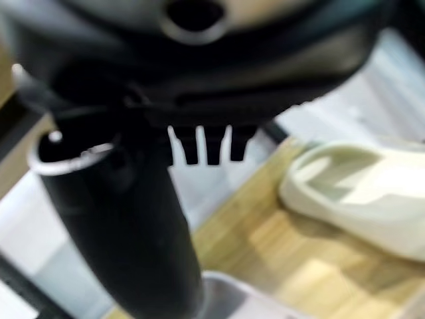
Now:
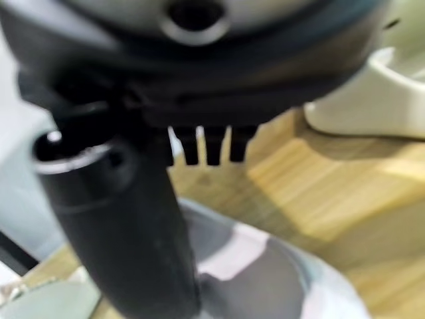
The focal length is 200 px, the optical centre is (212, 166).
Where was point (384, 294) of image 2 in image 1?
out of view
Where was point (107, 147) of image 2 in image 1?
on the gripper
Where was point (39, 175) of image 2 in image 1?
on the gripper
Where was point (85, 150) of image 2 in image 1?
on the gripper
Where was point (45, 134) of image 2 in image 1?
on the gripper
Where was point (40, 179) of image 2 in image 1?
on the gripper
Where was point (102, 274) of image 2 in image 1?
on the gripper
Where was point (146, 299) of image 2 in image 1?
on the gripper
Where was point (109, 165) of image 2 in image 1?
on the gripper
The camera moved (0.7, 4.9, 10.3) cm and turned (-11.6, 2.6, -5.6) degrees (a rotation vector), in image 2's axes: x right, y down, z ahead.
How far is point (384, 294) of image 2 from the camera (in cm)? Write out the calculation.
In image 1: out of view, so can't triangulate
Depth by eye ≈ 8.8 cm
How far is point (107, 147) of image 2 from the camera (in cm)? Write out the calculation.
In image 1: it moves with the camera, so can't triangulate
Depth by eye ≈ 5.6 cm
